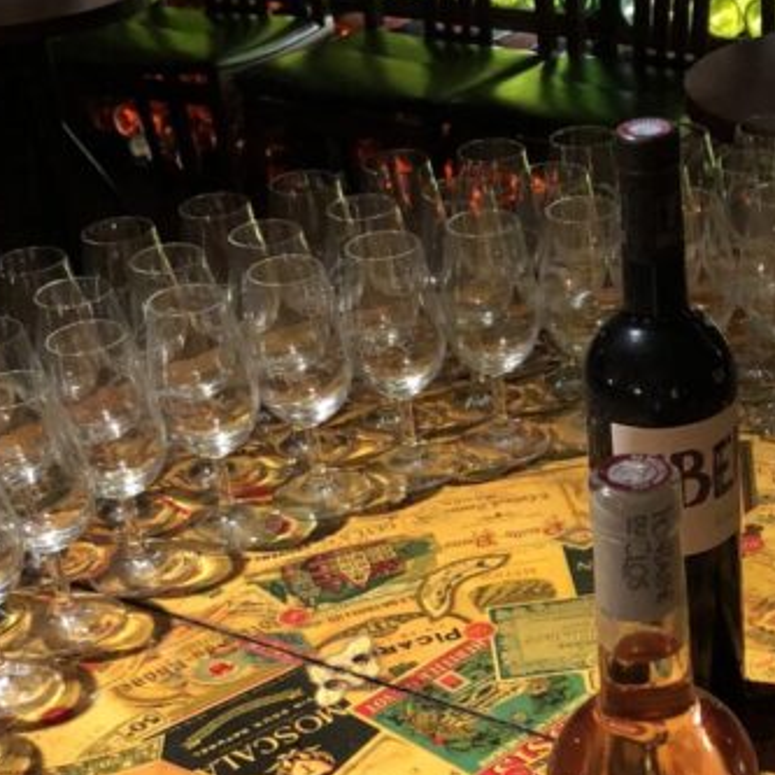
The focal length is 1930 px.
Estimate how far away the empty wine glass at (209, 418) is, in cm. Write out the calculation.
Opposite edges: (178, 285), (252, 554)
True span ≈ 17.1 cm
Span in pixels = sqrt((252 - 178)^2 + (554 - 285)^2) = 279 px
Depth = focal length * true span / span in pixels = 1930 * 17.1 / 279 = 118.3 cm
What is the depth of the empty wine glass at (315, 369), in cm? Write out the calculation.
Opposite edges: (276, 255), (341, 518)
True span ≈ 17.2 cm
Span in pixels = sqrt((341 - 276)^2 + (518 - 255)^2) = 271 px
Depth = focal length * true span / span in pixels = 1930 * 17.2 / 271 = 122.5 cm
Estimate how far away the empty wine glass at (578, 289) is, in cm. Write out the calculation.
Opposite edges: (575, 193), (575, 388)
True span ≈ 12.8 cm
Span in pixels = 388 - 193 = 195 px
Depth = focal length * true span / span in pixels = 1930 * 12.8 / 195 = 126.7 cm
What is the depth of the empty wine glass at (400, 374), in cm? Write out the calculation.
Opposite edges: (380, 229), (422, 487)
True span ≈ 16.8 cm
Span in pixels = sqrt((422 - 380)^2 + (487 - 229)^2) = 261 px
Depth = focal length * true span / span in pixels = 1930 * 16.8 / 261 = 124.2 cm
